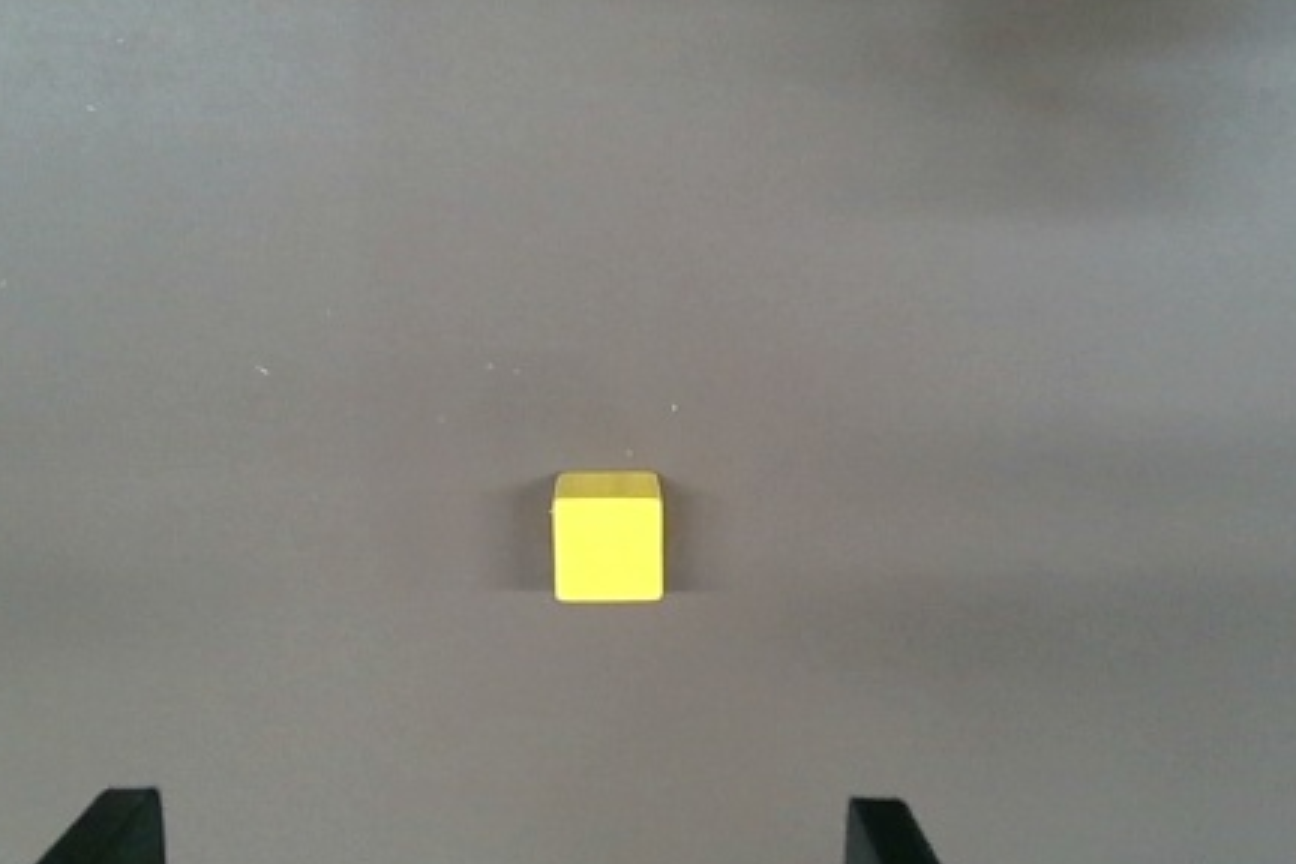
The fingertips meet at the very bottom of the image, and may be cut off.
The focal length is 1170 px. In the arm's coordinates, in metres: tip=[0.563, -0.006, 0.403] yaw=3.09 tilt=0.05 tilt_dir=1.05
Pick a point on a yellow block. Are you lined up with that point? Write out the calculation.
Yellow block: pixel (607, 517)
Where the gripper would land: (580, 394)
Gap right in the image ~ 0.014 m
Gap up in the image ~ -0.048 m
Image right, in the arm's axes = (cos(yaw), sin(yaw)) = (cos(3.09), sin(3.09)) = (-0.999, 0.052)
Image up, in the arm's axes = (-sin(yaw), cos(yaw)) = (-0.052, -0.999)
Move = gap right * image right + gap up * image up = 0.014 * (-0.999, 0.052) + (-0.048) * (-0.052, -0.999) = (-0.011, 0.049) m
Goal = tip + move = (0.563, -0.006) + (-0.011, 0.049) = (0.552, 0.043) m
Length of the move = sqrt((-0.011)**2 + 0.049**2) = 0.050 m
Lined up (within 0.02 m)? 0.050 >= 0.02, so no
